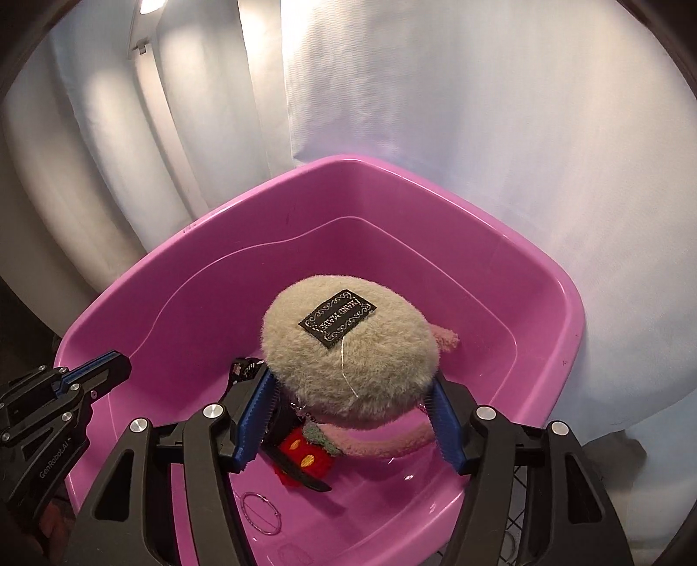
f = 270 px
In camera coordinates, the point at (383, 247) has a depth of 26.4 cm.
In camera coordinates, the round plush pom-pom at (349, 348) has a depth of 9.3 cm.
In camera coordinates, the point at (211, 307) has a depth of 23.4 cm.
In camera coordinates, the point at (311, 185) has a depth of 22.7 cm.
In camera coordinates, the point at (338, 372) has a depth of 8.9 cm.
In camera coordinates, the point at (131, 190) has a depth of 26.4 cm.
